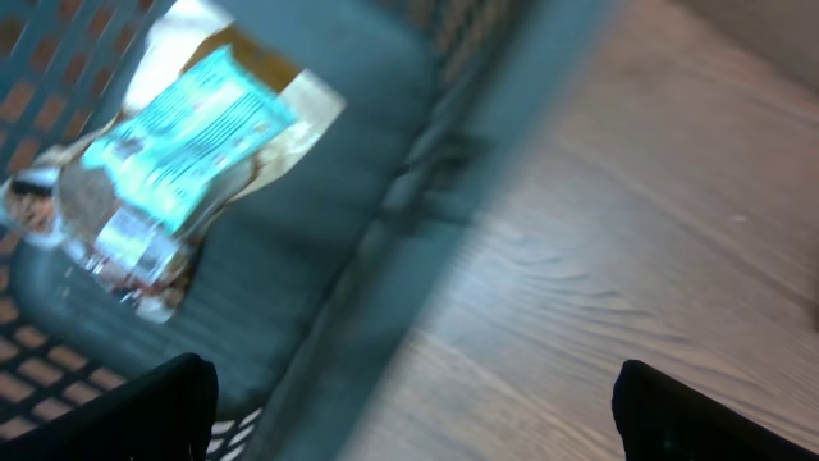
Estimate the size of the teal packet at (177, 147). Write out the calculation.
Actual span ≈ 13.2 cm
Opposite edges: (122, 199), (253, 77)
Span in pixels = √((253 - 122)² + (199 - 77)²) = 179 px
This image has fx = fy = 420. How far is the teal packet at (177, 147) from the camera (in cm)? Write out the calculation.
Depth = focal length · actual span / span in pixels = 420 · 13.2 / 179 = 31.0 cm
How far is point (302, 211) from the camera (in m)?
0.34
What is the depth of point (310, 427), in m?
0.38
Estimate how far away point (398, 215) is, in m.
0.38
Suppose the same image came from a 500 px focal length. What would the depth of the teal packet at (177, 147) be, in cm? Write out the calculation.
Depth = focal length · actual span / span in pixels = 500 · 13.2 / 179 = 36.9 cm
